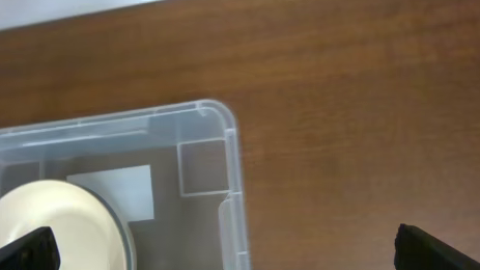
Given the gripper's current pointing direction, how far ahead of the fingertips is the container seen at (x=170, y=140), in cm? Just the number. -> 31.4
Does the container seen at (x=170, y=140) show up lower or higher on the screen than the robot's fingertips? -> higher
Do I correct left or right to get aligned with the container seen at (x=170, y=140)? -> left
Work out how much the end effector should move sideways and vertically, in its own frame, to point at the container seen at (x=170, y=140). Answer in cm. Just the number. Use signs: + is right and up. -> -6.5, -13.1
